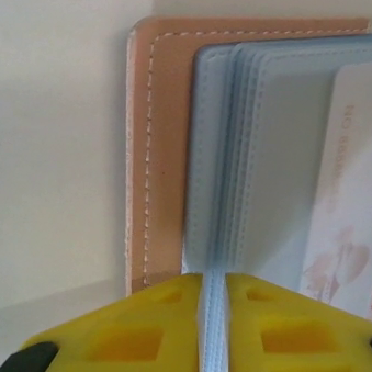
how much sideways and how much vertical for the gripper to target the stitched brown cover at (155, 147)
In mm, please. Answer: 11 mm left, 34 mm up
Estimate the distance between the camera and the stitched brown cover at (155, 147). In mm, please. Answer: 83 mm
